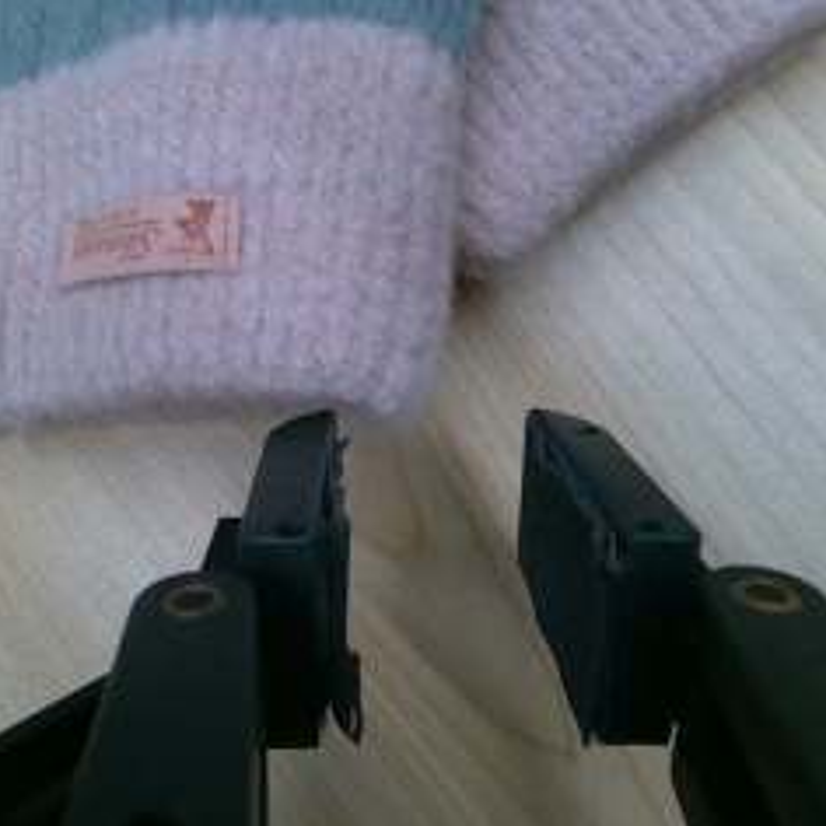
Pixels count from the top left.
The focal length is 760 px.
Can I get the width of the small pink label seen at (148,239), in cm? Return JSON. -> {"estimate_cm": 1.0}
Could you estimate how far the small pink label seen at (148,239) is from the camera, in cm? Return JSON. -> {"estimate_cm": 10.0}
